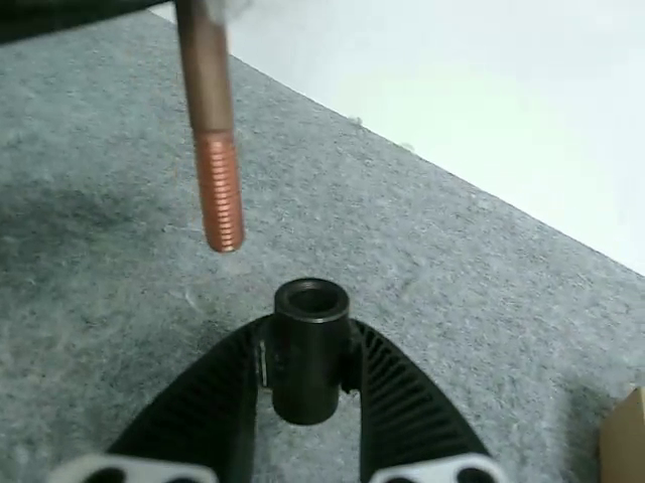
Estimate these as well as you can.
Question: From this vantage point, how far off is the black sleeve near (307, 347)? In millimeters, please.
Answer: 110

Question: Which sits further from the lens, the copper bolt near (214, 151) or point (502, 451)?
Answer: point (502, 451)

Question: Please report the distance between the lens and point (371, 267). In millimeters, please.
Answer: 301

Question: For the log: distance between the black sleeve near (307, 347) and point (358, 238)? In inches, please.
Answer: 8

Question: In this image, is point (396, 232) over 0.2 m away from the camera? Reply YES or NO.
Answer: YES

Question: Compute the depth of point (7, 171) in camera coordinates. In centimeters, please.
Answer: 28

